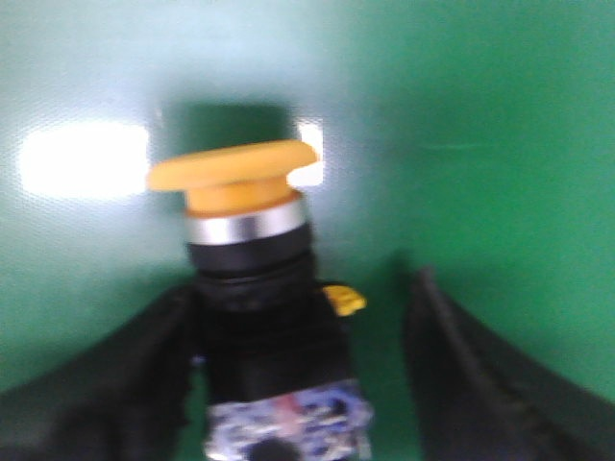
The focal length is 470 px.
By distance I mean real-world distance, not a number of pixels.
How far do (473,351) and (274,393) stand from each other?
42 mm

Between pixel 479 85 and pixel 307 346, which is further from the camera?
pixel 479 85

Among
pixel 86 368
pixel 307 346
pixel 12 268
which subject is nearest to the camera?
pixel 86 368

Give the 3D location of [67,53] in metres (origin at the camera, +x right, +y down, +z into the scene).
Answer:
(-0.059, -0.038, 0.117)

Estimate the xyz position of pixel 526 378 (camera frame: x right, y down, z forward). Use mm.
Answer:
(35, 27, 76)

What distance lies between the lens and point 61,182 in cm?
12.1

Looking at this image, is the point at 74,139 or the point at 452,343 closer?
the point at 452,343

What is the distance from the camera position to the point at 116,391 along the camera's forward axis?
7.5cm

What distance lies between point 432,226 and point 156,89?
0.277 feet

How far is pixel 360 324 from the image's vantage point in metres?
0.138

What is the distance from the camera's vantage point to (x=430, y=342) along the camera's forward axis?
9.9cm

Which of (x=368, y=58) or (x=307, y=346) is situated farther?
(x=368, y=58)

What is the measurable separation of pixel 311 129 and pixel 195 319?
58mm

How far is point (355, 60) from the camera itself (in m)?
0.127

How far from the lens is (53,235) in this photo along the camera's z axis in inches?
4.82

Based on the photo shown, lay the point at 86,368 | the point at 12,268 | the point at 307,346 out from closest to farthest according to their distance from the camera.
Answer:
the point at 86,368, the point at 307,346, the point at 12,268

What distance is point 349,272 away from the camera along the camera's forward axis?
135 mm

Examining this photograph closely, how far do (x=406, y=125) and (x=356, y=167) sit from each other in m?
0.018

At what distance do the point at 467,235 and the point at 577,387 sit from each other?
6.8 cm

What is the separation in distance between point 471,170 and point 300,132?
0.167 feet

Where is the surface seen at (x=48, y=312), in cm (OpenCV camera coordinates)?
(-6.8, 2.7, 12.5)

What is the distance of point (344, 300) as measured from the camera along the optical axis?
0.128 m

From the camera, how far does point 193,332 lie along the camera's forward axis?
0.105m
